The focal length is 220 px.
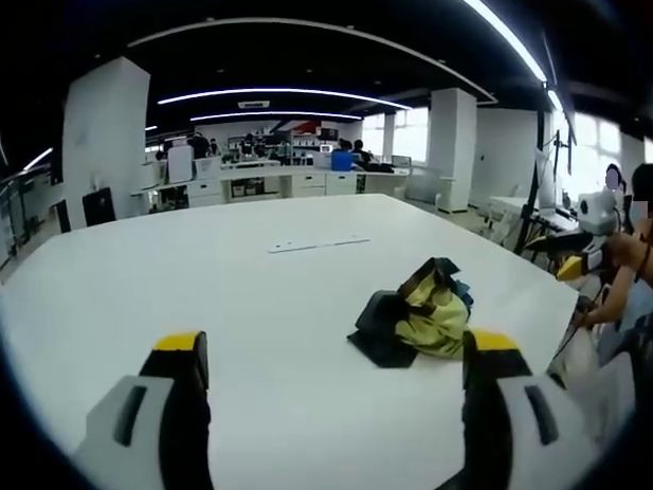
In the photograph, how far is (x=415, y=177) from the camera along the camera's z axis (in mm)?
2803

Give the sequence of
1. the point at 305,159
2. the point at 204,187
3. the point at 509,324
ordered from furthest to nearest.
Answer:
the point at 305,159
the point at 204,187
the point at 509,324

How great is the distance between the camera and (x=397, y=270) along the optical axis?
49.5 cm

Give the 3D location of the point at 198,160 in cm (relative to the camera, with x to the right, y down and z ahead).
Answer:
(-132.7, -86.2, 191.1)

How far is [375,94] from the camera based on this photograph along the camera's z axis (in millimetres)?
4337

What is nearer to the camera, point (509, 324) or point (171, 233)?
point (509, 324)

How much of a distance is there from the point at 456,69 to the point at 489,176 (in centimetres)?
246.4

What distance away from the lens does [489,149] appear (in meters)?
3.576

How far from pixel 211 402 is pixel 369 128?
22.718ft

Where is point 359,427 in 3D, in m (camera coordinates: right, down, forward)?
(0.034, 0.200, 0.183)

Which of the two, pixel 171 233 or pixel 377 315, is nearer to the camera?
pixel 377 315

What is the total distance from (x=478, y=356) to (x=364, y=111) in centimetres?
690.0

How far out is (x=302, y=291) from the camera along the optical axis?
420 millimetres

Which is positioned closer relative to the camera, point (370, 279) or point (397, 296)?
point (397, 296)

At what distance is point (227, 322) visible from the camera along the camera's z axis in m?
0.333

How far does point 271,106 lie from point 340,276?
19.981 ft

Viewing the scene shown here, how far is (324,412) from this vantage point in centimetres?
20.3

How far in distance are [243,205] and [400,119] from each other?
18.905 ft

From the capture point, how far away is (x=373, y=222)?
800mm

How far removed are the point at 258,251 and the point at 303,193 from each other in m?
1.980

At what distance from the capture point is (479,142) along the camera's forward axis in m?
3.755

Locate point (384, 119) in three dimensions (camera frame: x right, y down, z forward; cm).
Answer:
(162.6, -355.7, 544.6)

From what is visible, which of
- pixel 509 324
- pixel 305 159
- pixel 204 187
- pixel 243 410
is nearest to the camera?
pixel 243 410
